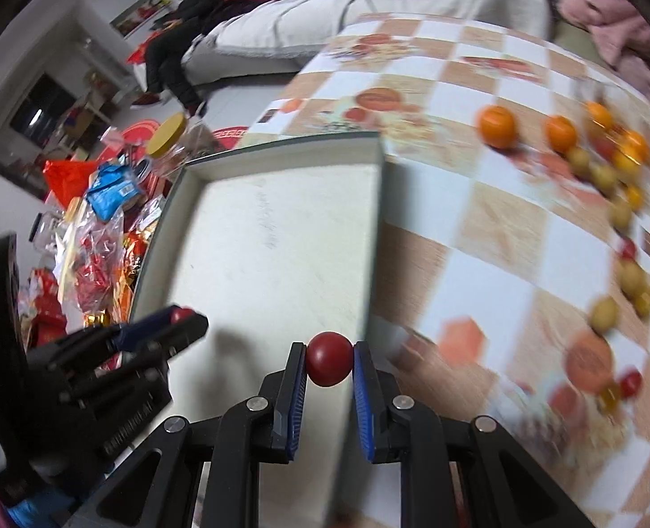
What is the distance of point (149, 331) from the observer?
6.11 inches

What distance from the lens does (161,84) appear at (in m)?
1.291

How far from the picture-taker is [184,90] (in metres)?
1.383

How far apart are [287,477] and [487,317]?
172 mm

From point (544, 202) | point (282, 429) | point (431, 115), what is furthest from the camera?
point (431, 115)

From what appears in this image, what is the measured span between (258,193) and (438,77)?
0.770ft

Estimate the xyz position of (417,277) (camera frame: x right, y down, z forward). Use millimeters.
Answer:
(61, 8, 173)

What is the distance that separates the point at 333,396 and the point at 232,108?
1.680m

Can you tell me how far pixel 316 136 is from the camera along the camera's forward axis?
203 millimetres

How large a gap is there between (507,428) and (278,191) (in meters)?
0.251

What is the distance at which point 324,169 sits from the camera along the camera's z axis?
22.8 cm

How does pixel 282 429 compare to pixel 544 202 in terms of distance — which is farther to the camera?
pixel 544 202

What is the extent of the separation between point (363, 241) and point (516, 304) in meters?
0.114

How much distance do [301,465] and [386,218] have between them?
0.607 feet

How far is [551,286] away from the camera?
137 mm

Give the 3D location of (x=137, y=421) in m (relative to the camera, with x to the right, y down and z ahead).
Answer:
(-0.081, 0.065, 0.082)

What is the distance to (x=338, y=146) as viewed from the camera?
207 millimetres

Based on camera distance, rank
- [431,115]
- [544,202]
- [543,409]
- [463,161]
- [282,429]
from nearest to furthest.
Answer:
[282,429]
[543,409]
[544,202]
[463,161]
[431,115]

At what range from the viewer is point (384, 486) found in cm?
12.9

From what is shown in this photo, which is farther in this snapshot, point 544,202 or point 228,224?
point 228,224

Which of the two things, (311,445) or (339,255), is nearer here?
(311,445)

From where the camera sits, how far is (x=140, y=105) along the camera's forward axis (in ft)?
4.091

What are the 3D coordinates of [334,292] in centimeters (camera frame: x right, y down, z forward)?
(0.6, 1.9, 18.4)
